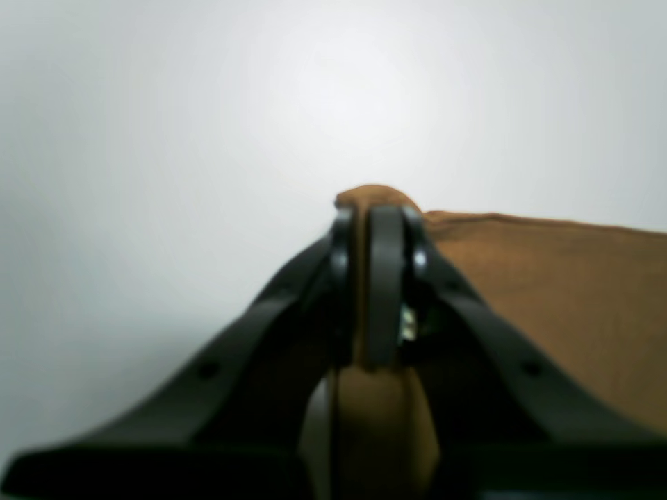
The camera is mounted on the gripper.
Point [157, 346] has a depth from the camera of 119 mm.
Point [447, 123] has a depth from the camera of 111 mm.
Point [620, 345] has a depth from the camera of 123 mm.
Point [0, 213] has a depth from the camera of 116 mm.
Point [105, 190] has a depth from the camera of 115 mm.
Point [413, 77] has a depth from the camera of 109 mm.
